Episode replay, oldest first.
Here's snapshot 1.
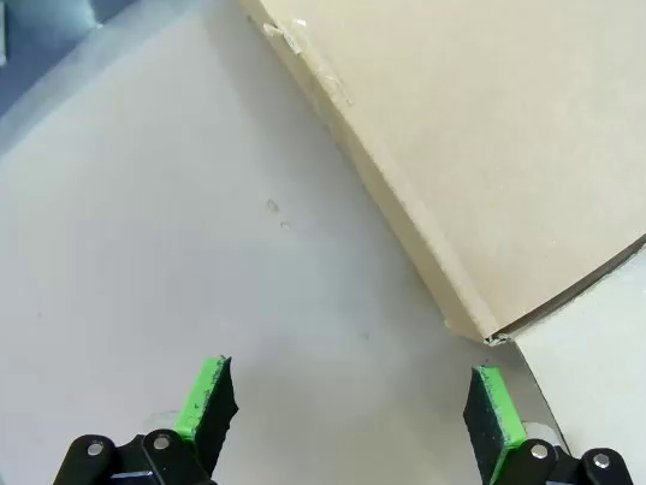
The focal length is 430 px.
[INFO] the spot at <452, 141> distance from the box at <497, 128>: 1.9 centimetres
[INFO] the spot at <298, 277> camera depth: 24.4 centimetres
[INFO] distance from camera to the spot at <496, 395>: 11.3 centimetres
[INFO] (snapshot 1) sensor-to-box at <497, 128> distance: 15.1 centimetres
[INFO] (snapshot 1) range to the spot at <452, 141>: 15.2 centimetres
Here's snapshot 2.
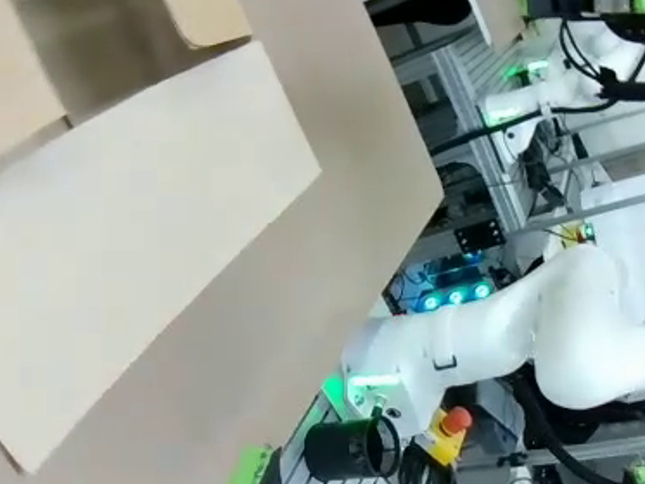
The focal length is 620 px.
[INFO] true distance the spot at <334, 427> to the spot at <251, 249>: 20.3 centimetres
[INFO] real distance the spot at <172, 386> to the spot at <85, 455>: 10.7 centimetres
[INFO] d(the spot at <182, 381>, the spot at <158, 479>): 9.1 centimetres
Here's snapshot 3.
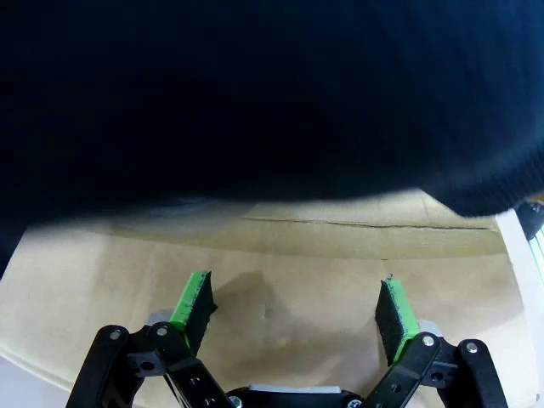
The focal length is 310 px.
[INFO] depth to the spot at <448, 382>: 8.9 centimetres
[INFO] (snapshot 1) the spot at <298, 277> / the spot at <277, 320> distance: 2.8 centimetres
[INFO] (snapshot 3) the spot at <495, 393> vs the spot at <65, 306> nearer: the spot at <495, 393>
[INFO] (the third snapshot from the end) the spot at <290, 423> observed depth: 23.1 centimetres
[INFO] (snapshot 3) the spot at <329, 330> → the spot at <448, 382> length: 7.0 centimetres
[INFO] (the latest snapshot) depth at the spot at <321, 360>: 13.9 centimetres
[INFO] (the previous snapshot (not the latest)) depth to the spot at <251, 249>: 64.8 centimetres
